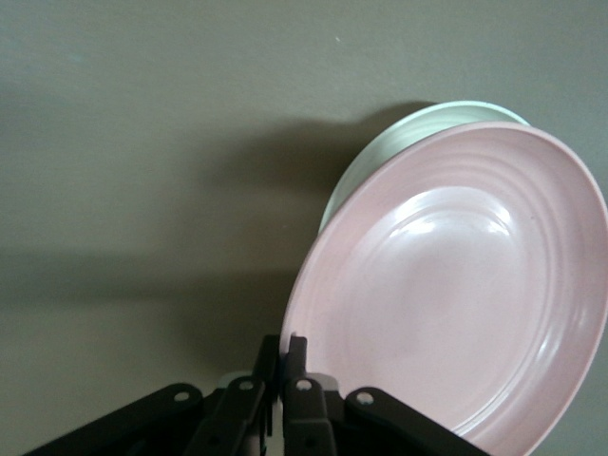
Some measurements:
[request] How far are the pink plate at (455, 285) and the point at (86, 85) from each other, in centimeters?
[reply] The distance is about 21.7 centimeters.
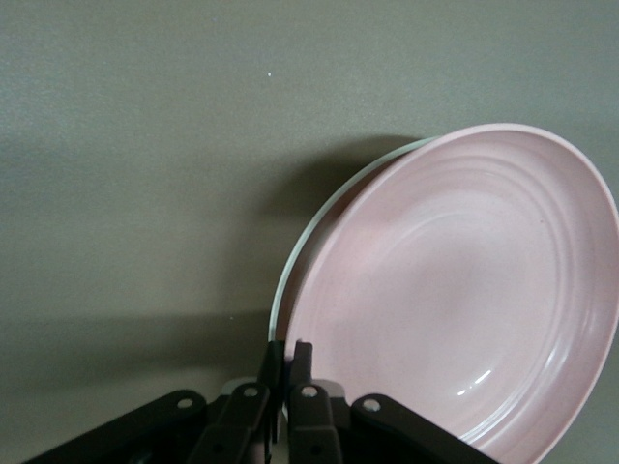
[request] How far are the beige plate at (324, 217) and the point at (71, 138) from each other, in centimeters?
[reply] The distance is about 11.0 centimeters.
